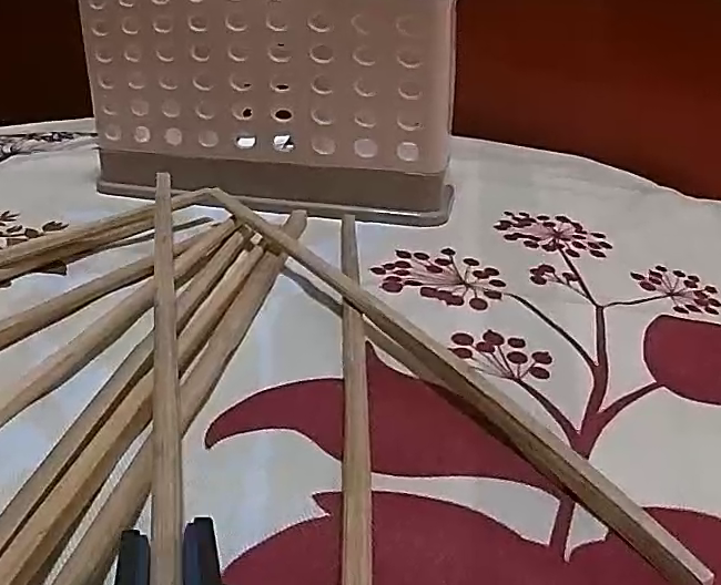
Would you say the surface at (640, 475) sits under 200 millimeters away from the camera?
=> Yes
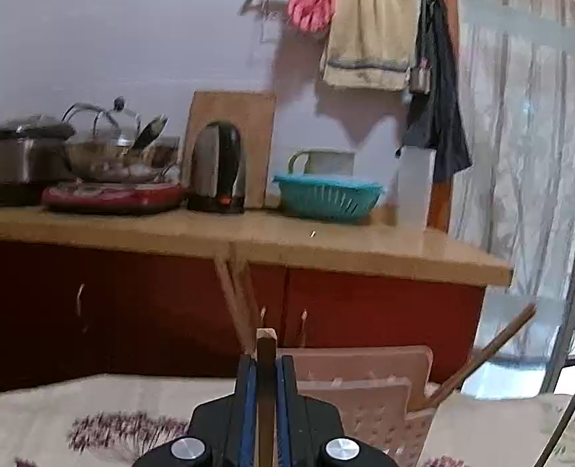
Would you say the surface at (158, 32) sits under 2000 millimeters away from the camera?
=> Yes
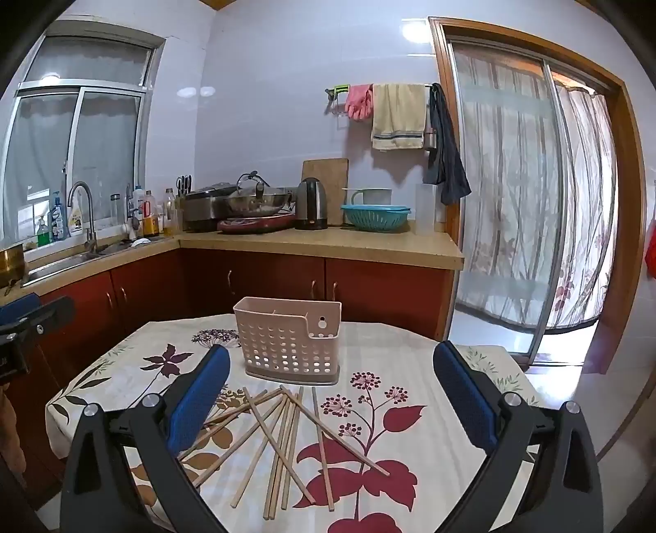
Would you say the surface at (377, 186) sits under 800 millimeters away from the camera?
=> No
